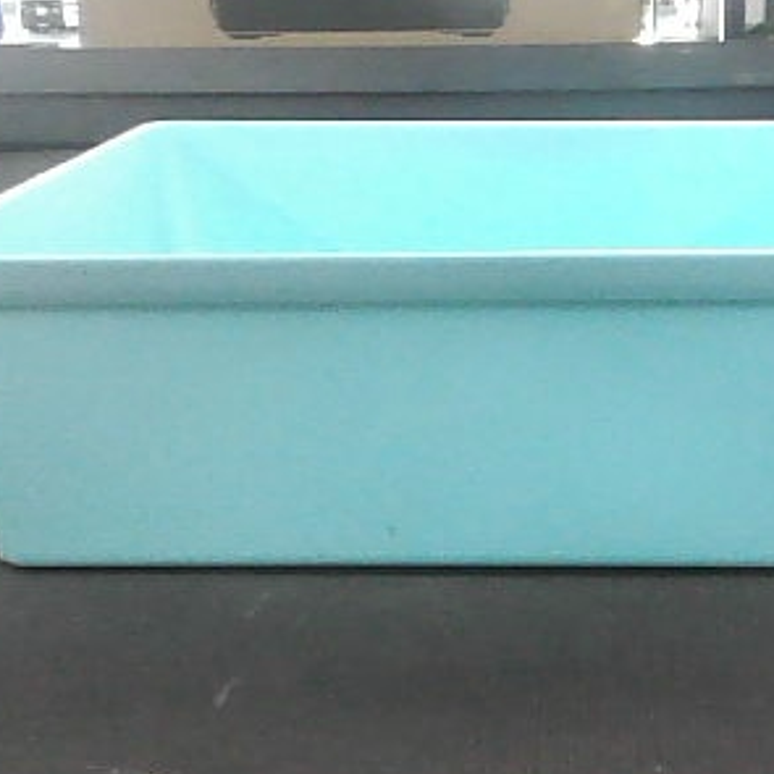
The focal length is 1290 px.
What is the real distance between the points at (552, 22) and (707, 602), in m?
0.840
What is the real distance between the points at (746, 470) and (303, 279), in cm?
13.7
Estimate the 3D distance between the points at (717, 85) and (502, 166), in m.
0.571
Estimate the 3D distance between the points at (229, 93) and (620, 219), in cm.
65.4
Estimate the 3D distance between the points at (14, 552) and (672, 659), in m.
0.206
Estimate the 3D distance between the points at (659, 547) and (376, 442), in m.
0.090
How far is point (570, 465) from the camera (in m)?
0.380
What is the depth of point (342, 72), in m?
1.099
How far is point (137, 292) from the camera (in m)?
0.355
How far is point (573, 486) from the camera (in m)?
0.382
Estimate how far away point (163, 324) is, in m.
0.361
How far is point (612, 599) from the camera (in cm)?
38.4
